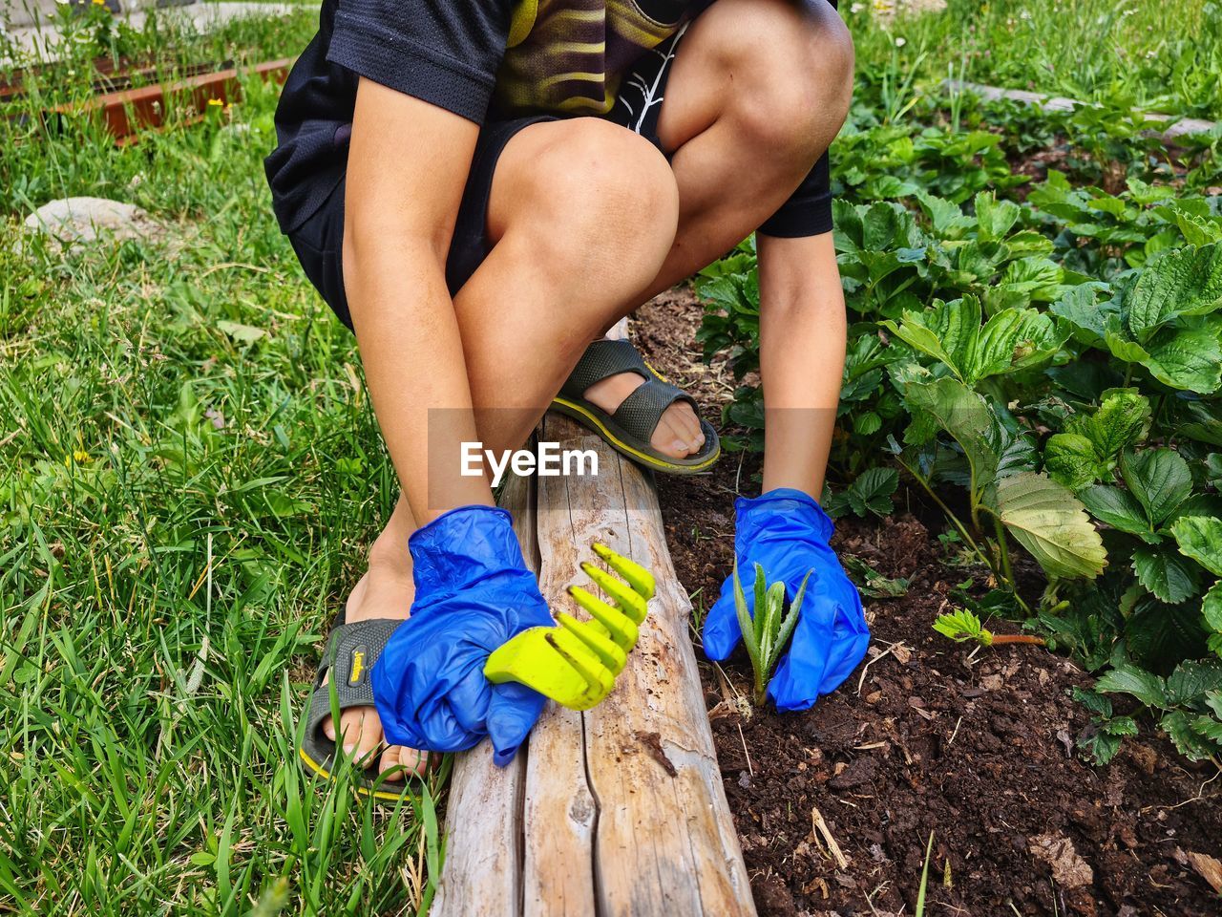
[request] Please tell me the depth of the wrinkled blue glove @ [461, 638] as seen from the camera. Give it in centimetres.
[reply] Around 93.7 centimetres.
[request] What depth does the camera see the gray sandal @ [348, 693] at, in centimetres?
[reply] Depth: 101.4 centimetres.
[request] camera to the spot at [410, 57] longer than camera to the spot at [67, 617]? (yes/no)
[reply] no
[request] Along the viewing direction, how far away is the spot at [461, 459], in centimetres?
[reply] It's roughly 99.1 centimetres from the lens.
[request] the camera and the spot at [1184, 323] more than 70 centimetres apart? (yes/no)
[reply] yes
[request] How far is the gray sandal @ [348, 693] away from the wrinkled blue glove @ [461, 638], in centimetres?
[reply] roughly 13.0 centimetres
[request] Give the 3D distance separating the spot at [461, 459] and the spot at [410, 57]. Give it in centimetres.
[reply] Best guess: 28.6 centimetres.
